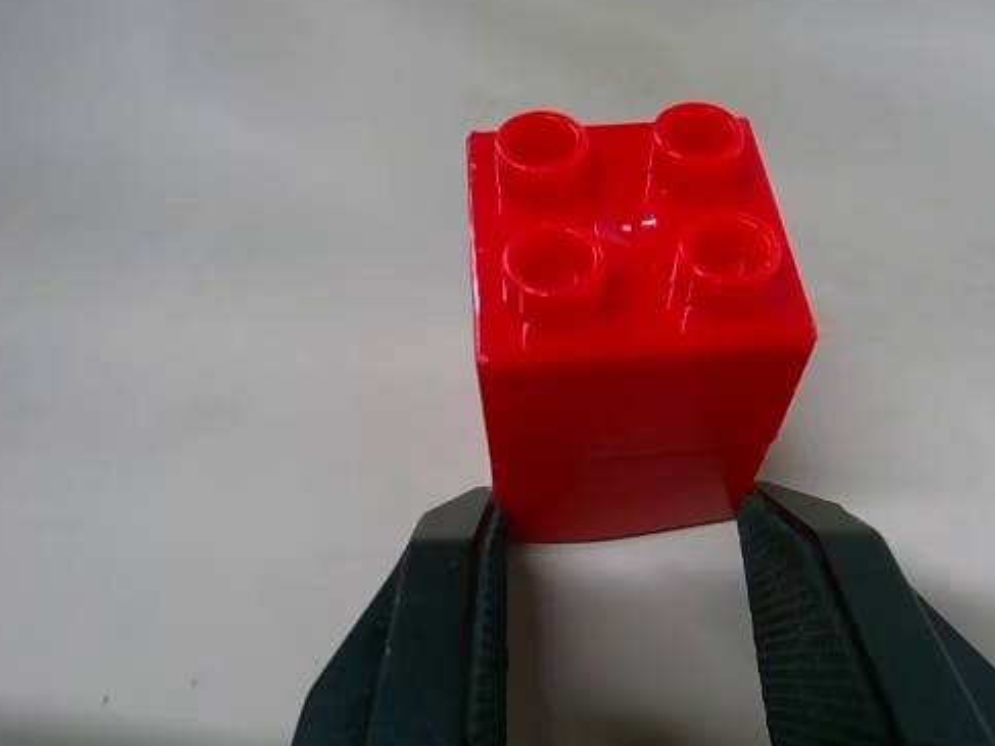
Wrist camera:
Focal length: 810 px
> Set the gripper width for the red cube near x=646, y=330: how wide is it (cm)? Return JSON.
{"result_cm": 3.1}
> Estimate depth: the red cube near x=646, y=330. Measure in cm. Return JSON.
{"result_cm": 7.3}
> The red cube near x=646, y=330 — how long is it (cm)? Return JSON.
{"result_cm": 4.6}
